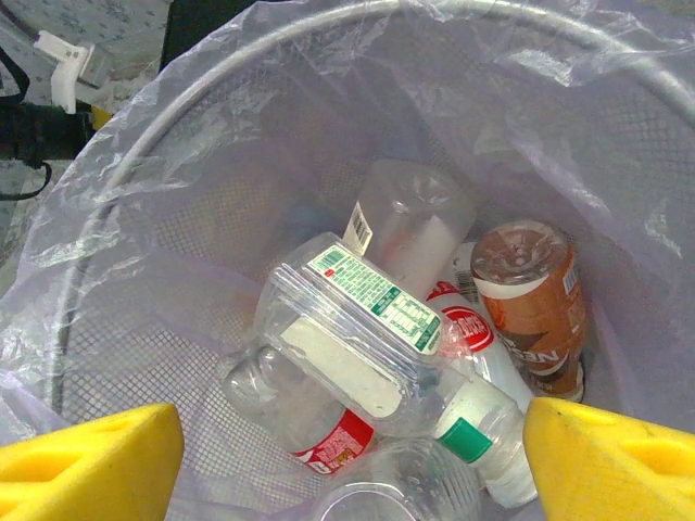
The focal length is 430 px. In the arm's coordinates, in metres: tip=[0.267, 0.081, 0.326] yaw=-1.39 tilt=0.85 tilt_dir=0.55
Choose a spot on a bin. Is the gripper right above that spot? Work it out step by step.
Bin: pixel (554, 105)
Going straight down, the gripper lands at: (445, 413)
Error right in the image ≈ 0.058 m
Error up in the image ≈ 0.100 m
Image right, in the arm's axes = (cos(yaw), sin(yaw)) = (cos(-1.39), sin(-1.39)) = (0.180, -0.984)
Image up, in the arm's axes = (-sin(yaw), cos(yaw)) = (0.984, 0.180)
Move = error right * image right + error up * image up = 0.058 * (0.180, -0.984) + 0.100 * (0.984, 0.180) = (0.109, -0.039) m
Target = tip + move = (0.267, 0.081) + (0.109, -0.039) = (0.376, 0.042) m
Length of the move = sqrt(0.109^2 + (-0.039)^2) = 0.116 m
Lined up (within 0.02 m)? 0.116 >= 0.02, so no
